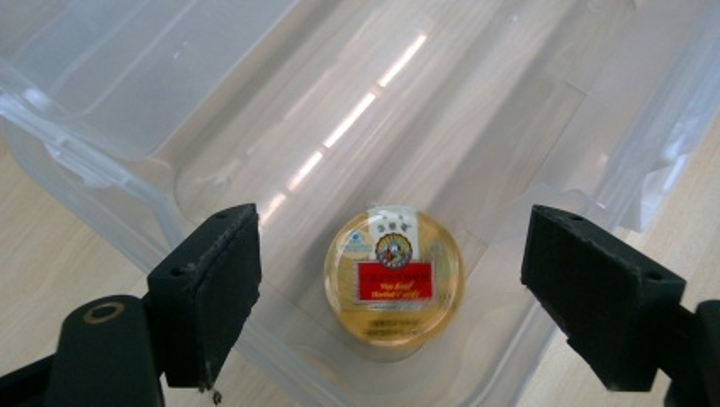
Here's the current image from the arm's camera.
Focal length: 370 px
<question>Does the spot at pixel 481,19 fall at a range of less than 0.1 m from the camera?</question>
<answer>nope</answer>
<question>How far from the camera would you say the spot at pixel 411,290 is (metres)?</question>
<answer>The distance from the camera to the spot at pixel 411,290 is 0.180 m.</answer>
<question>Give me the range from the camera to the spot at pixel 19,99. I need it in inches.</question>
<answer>The distance from the camera to the spot at pixel 19,99 is 9.1 in.</answer>
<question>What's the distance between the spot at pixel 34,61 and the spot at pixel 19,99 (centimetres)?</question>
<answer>The distance of the spot at pixel 34,61 from the spot at pixel 19,99 is about 2.7 cm.</answer>
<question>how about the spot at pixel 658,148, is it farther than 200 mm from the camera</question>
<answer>nope</answer>
